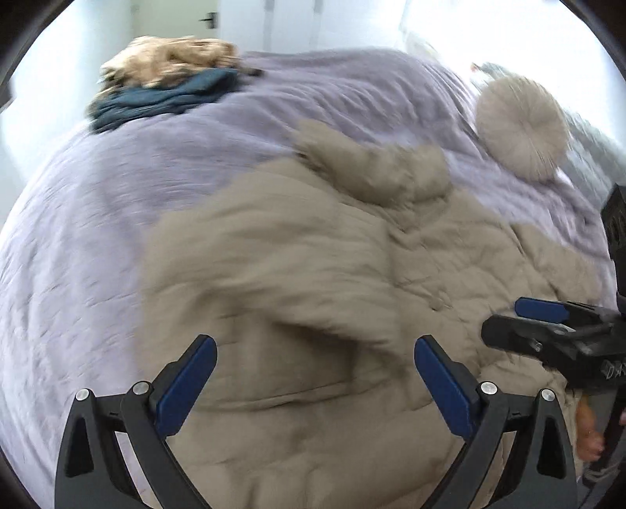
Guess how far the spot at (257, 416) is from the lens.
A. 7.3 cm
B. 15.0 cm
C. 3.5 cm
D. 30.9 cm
B
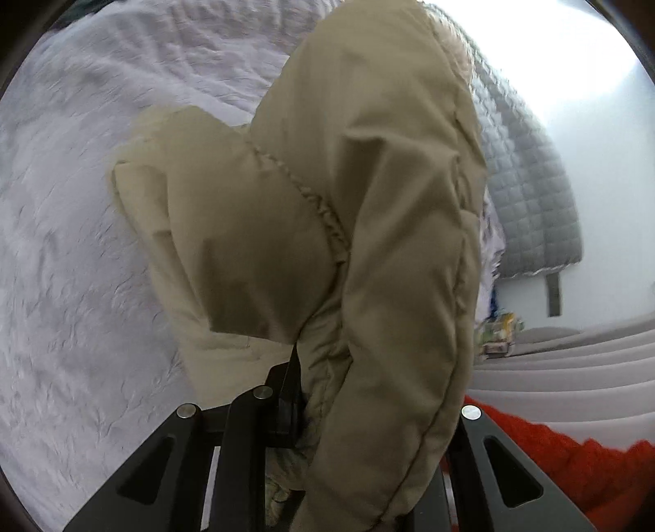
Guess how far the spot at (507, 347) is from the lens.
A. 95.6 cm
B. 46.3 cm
A
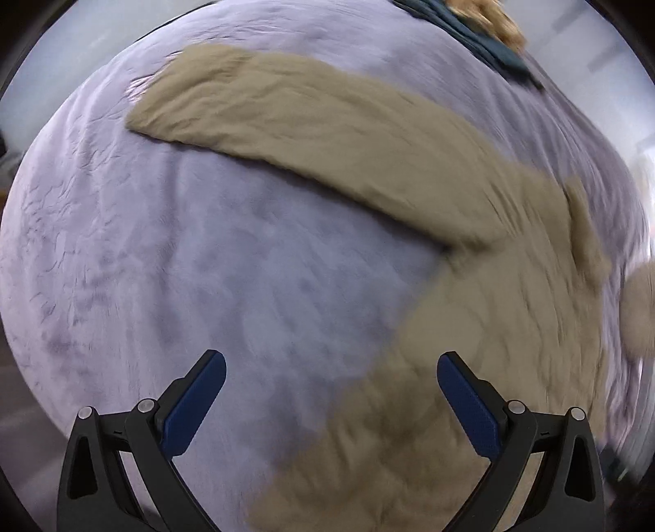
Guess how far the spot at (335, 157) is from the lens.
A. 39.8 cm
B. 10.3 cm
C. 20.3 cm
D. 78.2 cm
C
